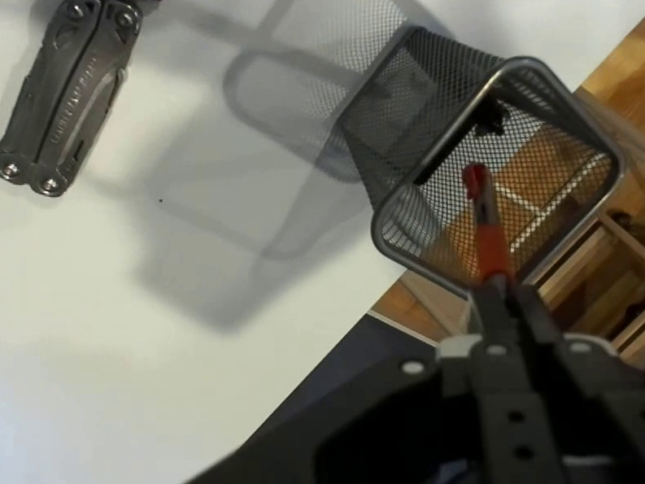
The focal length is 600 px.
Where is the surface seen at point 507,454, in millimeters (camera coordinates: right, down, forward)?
(28, 32, 85)

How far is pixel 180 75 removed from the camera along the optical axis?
0.303m

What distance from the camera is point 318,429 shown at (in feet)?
0.334

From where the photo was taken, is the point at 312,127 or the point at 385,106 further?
the point at 312,127

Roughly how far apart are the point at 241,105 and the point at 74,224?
10.8 centimetres

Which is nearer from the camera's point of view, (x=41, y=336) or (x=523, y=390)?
(x=523, y=390)

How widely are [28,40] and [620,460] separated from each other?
287 millimetres

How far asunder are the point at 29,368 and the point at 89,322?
0.047 meters

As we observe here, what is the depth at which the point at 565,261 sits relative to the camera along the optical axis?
1393mm

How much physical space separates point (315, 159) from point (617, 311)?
63.86 inches

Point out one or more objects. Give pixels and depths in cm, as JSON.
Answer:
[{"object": "multi-tool", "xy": [66, 96], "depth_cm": 27.9}]

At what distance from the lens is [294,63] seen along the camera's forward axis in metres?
0.312

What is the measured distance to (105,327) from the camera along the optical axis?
371 mm

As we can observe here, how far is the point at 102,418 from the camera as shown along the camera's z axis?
0.411 metres

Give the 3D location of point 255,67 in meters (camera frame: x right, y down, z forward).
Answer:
(-0.032, -0.087, 0.309)

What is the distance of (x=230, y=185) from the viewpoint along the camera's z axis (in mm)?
341

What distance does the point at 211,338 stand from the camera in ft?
1.300

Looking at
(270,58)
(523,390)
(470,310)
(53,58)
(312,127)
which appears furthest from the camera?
(312,127)
